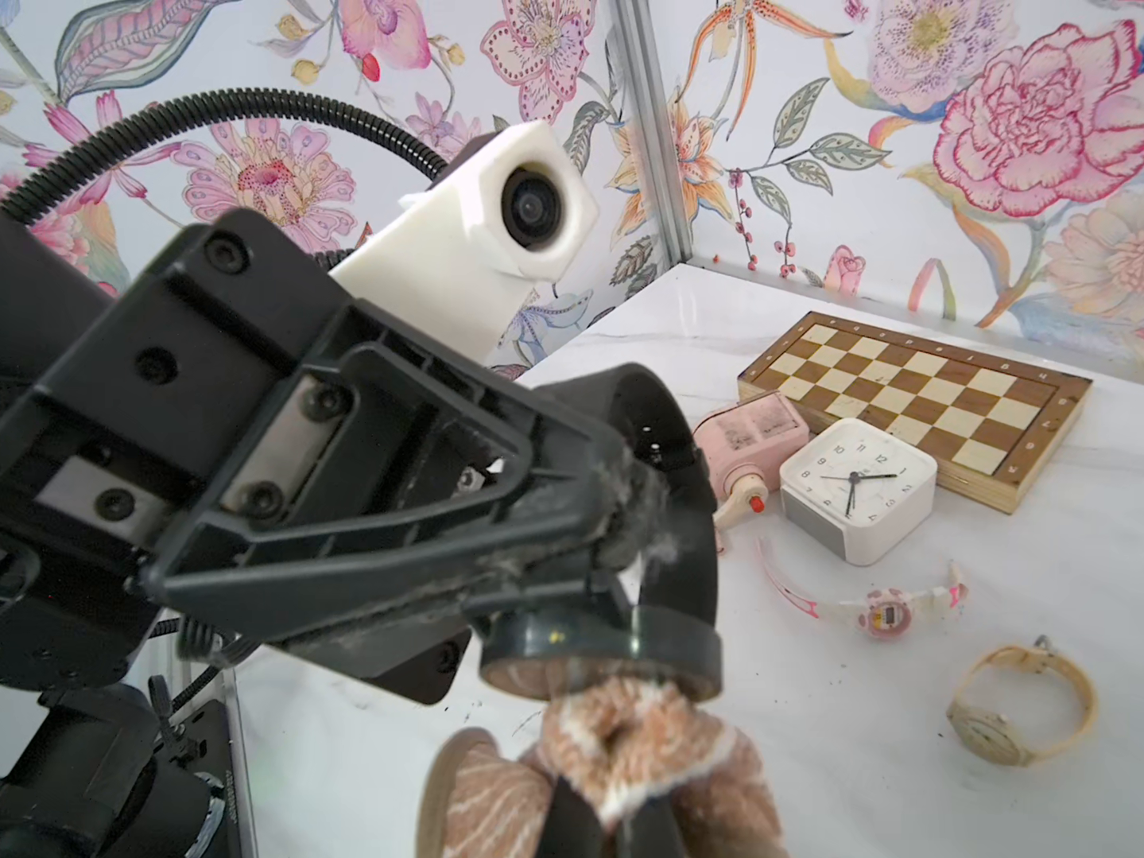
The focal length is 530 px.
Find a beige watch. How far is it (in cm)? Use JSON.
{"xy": [1016, 709], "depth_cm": 29.9}
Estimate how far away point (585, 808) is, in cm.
7.3
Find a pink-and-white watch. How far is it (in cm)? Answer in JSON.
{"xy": [881, 610], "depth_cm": 33.8}
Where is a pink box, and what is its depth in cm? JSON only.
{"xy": [750, 435], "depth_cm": 43.3}
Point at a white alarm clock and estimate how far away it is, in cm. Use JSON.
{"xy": [857, 487], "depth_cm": 39.2}
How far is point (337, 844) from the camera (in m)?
0.361
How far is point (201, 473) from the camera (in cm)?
9.6
